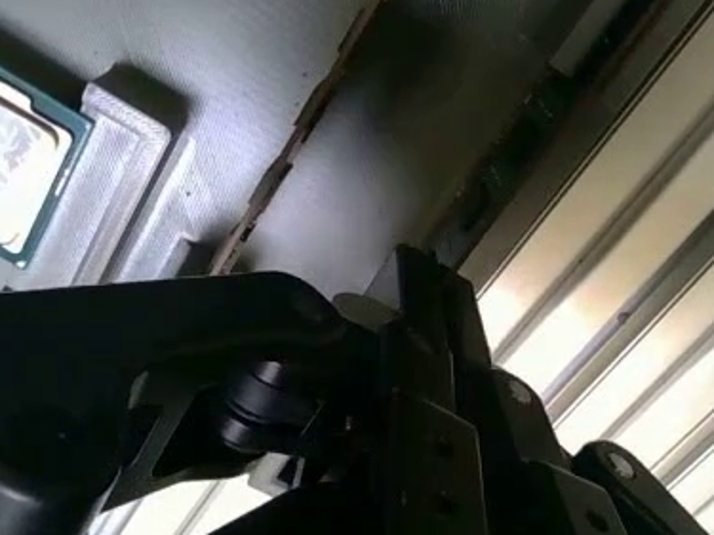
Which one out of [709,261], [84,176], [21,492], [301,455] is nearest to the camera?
[21,492]

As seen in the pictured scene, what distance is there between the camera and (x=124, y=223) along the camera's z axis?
0.157m

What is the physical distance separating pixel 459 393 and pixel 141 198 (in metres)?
0.080

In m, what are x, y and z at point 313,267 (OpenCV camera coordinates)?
(-0.010, 0.000, 0.169)

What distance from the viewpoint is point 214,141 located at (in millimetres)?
157

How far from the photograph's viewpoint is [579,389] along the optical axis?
0.617 feet

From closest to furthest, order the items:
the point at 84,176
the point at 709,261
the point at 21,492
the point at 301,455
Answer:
the point at 21,492, the point at 301,455, the point at 84,176, the point at 709,261

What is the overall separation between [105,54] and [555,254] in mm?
104

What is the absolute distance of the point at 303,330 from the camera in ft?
0.341

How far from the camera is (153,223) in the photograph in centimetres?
16.2

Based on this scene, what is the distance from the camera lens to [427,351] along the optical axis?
11.1 centimetres

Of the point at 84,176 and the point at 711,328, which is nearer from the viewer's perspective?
the point at 84,176

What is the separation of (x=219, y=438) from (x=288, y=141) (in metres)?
0.069

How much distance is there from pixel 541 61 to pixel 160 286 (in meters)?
0.092

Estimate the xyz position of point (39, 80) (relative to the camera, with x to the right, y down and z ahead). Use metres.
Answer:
(-0.062, -0.036, 0.153)

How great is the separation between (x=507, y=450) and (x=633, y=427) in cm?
10.8

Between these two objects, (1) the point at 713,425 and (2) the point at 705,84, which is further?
(1) the point at 713,425

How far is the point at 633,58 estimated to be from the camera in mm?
151

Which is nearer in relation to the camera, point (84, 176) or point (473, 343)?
point (473, 343)

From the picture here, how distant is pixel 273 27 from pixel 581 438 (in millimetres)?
127

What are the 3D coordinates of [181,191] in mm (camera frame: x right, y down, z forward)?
(-36, -16, 161)

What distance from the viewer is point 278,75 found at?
0.151m

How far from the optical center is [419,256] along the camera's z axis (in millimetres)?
140
